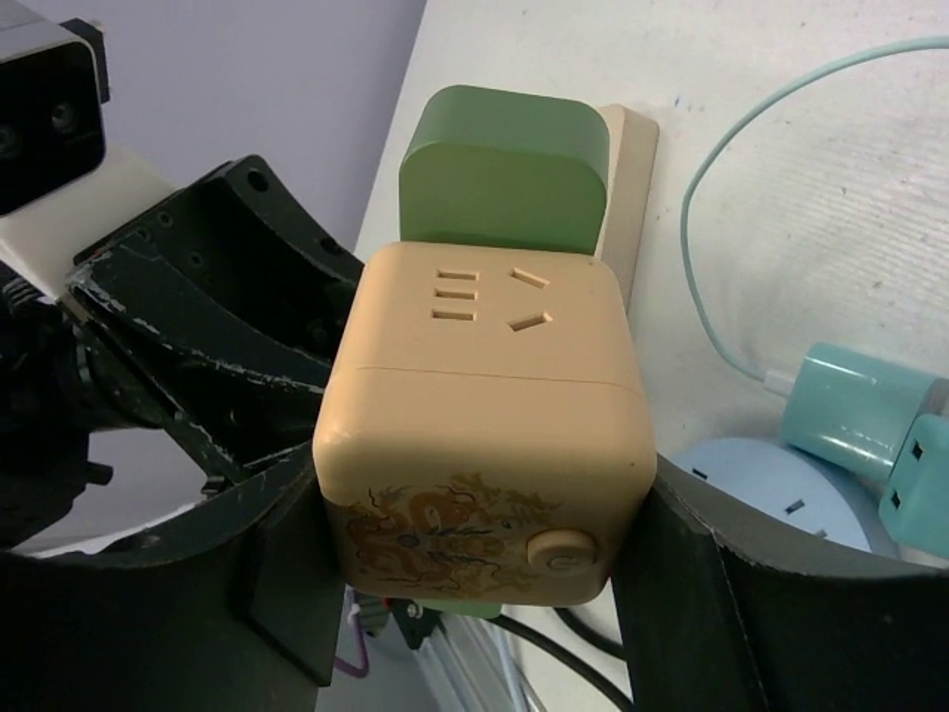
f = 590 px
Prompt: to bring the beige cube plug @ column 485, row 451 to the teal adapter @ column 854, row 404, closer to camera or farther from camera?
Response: farther

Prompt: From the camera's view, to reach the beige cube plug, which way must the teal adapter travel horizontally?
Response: left

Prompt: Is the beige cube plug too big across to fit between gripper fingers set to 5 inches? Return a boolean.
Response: false

